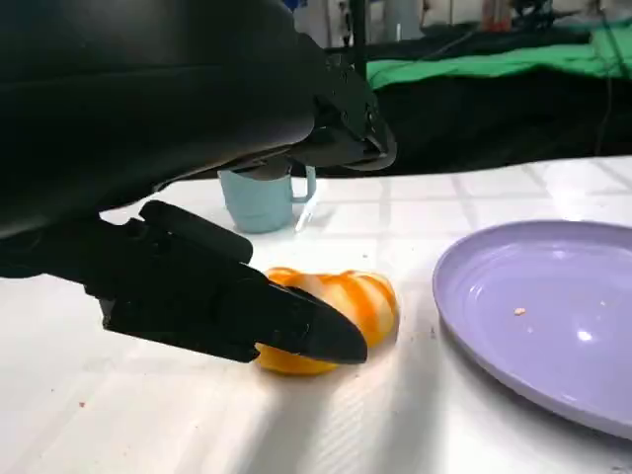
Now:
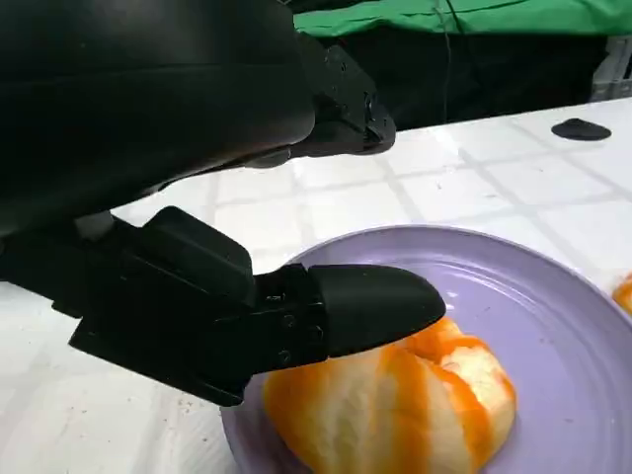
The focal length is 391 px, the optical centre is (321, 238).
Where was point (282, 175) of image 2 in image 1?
[447, 185]
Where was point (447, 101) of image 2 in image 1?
[602, 142]
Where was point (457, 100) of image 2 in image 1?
[613, 142]
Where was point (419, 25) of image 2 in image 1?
[581, 69]
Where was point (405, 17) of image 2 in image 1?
[567, 61]
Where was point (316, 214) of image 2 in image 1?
[483, 215]
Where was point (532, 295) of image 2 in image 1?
out of view
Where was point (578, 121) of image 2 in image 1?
out of view
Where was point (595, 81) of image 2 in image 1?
out of view
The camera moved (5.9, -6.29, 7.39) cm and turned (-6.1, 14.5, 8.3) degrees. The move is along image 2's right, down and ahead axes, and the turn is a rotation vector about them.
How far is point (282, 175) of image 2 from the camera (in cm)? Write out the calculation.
In image 1: (447, 185)
Lens distortion: small
With the camera's turn undone = (447, 185) rotated by (6.1, -14.5, -8.3) degrees = (334, 135)
Disparity in x = 334 - 282 = 52 px
Pixels from centre = 334 - 321 = 13 px
Depth = (focal length * move right - pixels from centre * move ahead) / disparity = (391 * 5.9 - 13 * 7.39) / 52 = (2306.9 - 96.07) / 52 = 2210.83 / 52 = 42.5 cm
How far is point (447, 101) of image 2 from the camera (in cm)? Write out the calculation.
In image 1: (602, 142)
Lens distortion: small
With the camera's turn undone = (602, 142) rotated by (6.1, -14.5, -8.3) degrees = (462, 82)
Disparity in y = 82 - 101 = -19 px
Pixels from centre = 82 - 238 = -156 px
Depth = (focal length * move down - pixels from centre * move ahead) / disparity = (391 * (-6.29) - (-156) * 7.39) / (-19) = (-2459.39 - (-1152.84)) / (-19) = -1306.55 / (-19) = 68.8 cm
